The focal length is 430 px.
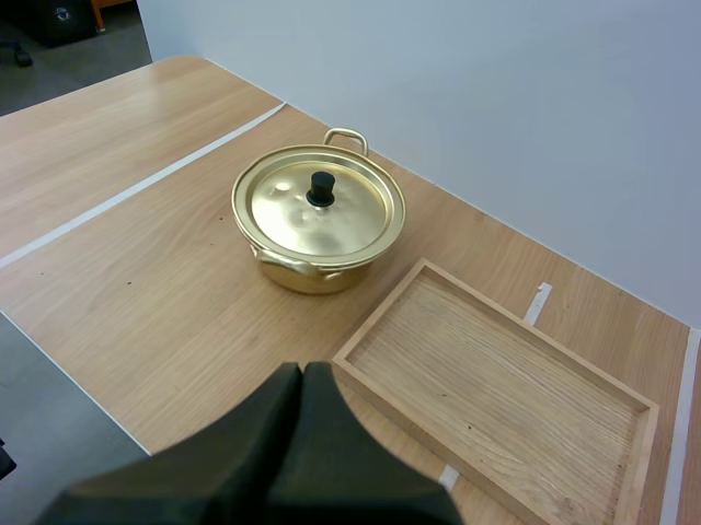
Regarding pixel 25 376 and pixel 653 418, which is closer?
pixel 653 418

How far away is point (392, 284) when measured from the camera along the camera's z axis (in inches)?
18.19

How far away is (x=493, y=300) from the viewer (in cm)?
46.7

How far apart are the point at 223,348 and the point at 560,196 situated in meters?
0.399

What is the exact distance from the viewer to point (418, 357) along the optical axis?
401 millimetres

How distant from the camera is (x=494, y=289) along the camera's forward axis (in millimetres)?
478

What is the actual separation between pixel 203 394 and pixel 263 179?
21.4cm

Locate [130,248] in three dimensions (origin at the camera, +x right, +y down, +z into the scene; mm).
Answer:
(-231, -18, 440)

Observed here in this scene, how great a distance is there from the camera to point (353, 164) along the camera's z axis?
464 millimetres

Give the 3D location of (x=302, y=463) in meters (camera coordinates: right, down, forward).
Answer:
(-0.008, 0.030, 0.064)

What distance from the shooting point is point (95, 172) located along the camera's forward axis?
1.651 ft

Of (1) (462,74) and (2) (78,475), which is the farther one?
(2) (78,475)

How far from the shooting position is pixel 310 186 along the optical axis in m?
0.425

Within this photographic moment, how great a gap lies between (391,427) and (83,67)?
240.7cm

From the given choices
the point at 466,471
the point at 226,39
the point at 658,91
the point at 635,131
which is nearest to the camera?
the point at 466,471

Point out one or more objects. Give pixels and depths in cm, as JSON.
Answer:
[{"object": "wooden tray", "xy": [493, 383], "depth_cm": 39.5}, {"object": "black knob", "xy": [321, 186], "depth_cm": 39.4}]

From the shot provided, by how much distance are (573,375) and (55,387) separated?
4.021 ft

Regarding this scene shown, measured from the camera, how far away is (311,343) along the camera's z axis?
0.402 meters
